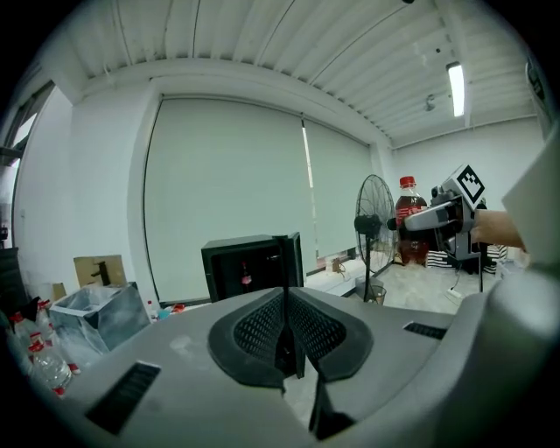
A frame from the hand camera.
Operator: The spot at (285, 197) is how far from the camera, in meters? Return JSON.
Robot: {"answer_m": 1.39}
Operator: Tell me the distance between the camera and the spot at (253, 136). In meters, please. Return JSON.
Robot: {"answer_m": 1.23}
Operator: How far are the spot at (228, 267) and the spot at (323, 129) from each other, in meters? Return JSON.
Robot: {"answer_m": 2.16}
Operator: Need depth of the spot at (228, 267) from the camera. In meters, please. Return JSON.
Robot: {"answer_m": 0.71}
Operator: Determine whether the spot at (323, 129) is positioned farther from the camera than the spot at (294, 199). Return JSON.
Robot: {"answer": true}
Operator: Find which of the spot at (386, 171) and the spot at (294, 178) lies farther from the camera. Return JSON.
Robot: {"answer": "spot at (386, 171)"}
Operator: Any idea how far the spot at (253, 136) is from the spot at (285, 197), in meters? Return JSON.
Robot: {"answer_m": 0.75}
